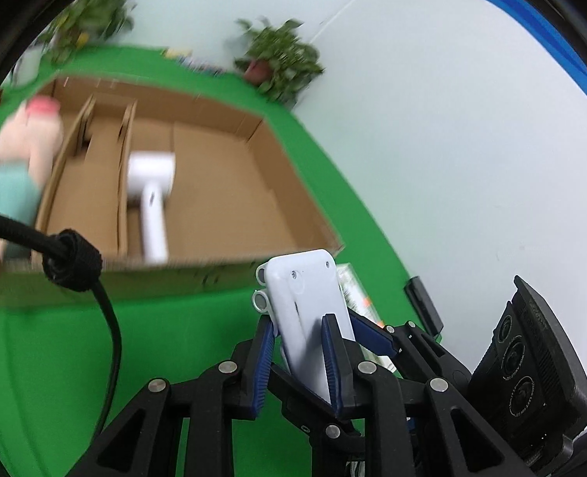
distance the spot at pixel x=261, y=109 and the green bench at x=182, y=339 Approximately 78.4 centimetres.
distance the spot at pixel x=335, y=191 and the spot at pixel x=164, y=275 Approximately 54.9 centimetres.
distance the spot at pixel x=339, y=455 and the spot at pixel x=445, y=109 Approximately 79.7 centimetres.
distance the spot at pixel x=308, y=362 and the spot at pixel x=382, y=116 Approximately 79.6 centimetres.
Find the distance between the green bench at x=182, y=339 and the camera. The camera is 18.8 centimetres from the green bench at x=182, y=339.
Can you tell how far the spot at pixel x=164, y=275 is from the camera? I'd estimate 16.5 centimetres.
